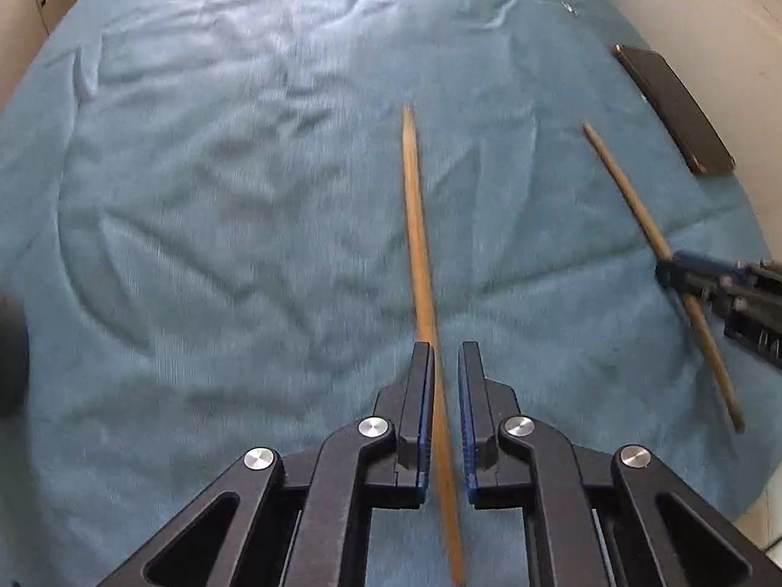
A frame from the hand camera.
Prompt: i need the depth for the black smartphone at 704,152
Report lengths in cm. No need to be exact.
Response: 28 cm.

